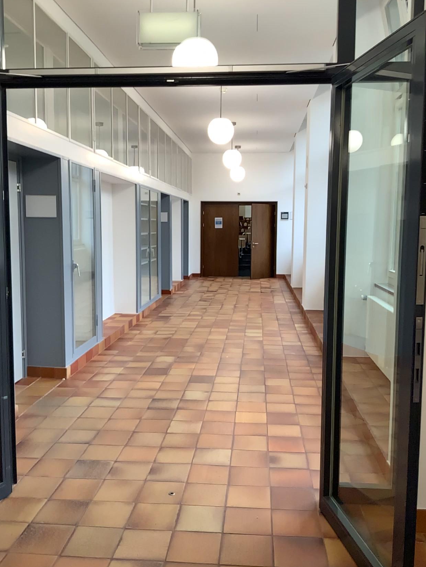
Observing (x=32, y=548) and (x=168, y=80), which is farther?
(x=168, y=80)

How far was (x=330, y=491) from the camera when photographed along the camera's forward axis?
2.95 metres

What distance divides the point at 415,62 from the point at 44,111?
381cm

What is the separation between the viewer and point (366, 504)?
2891 mm

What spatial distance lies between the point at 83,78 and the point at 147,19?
1.77 ft

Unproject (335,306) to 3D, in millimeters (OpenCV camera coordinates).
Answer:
(639, 122, 2863)

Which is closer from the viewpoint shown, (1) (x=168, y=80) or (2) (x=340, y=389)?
(1) (x=168, y=80)

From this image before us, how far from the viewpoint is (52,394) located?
4843 mm

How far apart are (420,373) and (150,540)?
5.03 feet

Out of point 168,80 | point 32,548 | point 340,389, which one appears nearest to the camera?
point 32,548

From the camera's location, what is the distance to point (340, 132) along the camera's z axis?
2798 mm

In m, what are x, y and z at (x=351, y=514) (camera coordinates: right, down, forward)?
(0.70, 1.18, 2.81)

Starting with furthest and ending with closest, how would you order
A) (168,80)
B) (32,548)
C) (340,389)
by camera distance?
(340,389) → (168,80) → (32,548)

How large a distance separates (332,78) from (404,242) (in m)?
1.04

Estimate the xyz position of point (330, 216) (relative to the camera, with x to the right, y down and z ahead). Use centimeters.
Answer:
(60, -34, 281)

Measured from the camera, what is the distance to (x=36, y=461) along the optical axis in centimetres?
353

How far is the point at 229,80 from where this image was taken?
9.71 feet

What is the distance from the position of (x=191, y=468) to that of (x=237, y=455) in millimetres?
353

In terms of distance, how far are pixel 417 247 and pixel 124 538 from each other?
1949 mm

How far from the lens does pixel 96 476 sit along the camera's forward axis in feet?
10.9

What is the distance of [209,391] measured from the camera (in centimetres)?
490

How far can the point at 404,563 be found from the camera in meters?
2.10
